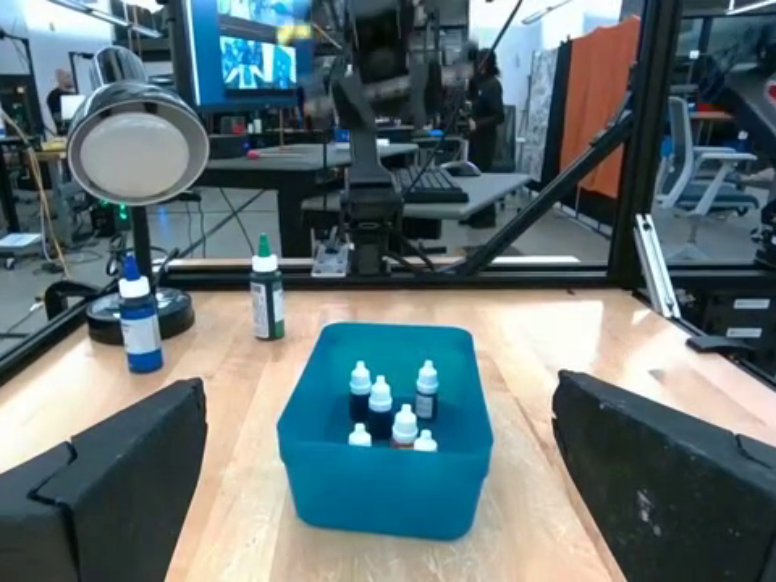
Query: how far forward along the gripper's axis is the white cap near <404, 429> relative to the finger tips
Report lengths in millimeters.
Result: 211
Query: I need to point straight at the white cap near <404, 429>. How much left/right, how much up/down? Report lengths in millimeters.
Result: 42 to the right / 154 down
